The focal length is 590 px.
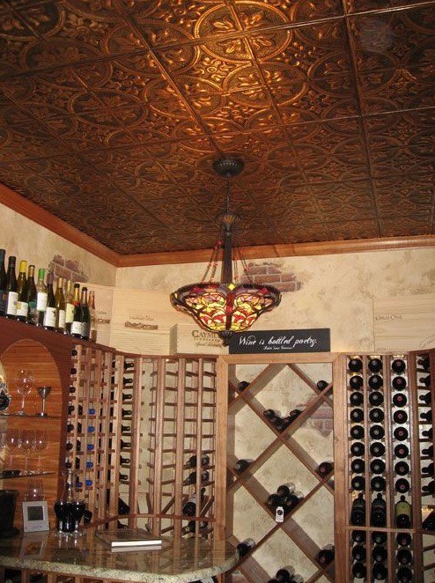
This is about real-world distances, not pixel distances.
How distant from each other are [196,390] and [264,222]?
145cm

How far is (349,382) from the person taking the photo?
4457 millimetres

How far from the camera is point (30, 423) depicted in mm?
3643

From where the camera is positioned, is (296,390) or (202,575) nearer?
(202,575)

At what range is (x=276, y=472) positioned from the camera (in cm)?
475

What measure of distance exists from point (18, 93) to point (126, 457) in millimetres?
3050

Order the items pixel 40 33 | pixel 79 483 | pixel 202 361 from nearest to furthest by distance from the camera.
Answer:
pixel 40 33 → pixel 79 483 → pixel 202 361

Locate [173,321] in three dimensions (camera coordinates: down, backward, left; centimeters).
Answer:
(25, -489, 37)

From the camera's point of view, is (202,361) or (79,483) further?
(202,361)

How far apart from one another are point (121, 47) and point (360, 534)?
355cm

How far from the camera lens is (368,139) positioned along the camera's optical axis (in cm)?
309

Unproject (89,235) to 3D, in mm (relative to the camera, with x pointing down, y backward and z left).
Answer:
(-459, -4828, 1052)

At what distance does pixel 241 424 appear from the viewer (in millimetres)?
4898

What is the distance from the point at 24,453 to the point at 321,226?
2.63 metres

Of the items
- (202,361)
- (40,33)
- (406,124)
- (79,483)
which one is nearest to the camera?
(40,33)

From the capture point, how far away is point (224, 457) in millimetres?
4605

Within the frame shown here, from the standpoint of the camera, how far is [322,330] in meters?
4.71

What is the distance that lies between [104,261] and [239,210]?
1617 millimetres

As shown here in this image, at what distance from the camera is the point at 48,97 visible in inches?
107

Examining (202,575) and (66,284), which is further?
(66,284)

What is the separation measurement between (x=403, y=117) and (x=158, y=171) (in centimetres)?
144

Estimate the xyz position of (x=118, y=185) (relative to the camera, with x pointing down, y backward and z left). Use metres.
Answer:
(-0.68, -3.76, 0.63)

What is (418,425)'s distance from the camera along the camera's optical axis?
418cm
